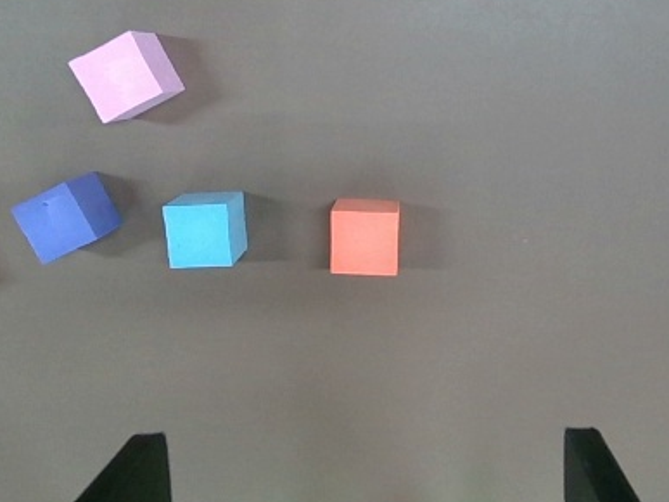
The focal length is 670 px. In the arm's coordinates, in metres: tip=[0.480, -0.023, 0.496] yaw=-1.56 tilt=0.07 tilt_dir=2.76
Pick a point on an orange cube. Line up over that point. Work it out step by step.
Orange cube: at (363, 222)
Going straight down, the gripper lands at: (410, 164)
Gap right in the picture ≈ -0.041 m
Gap up in the picture ≈ -0.045 m
Picture right, in the arm's axes = (cos(yaw), sin(yaw)) = (cos(-1.56), sin(-1.56)) = (0.011, -1.000)
Picture up, in the arm's axes = (-sin(yaw), cos(yaw)) = (1.000, 0.011)
Move = gap right × picture right + gap up × picture up = -0.041 × (0.011, -1.000) + (-0.045) × (1.000, 0.011) = (-0.045, 0.041) m
Goal = tip + move = (0.480, -0.023) + (-0.045, 0.041) = (0.435, 0.018) m
Distance to move = √((-0.045)² + 0.041²) = 0.061 m
Lined up already (within 0.02 m)? 0.061 ≥ 0.02, so no
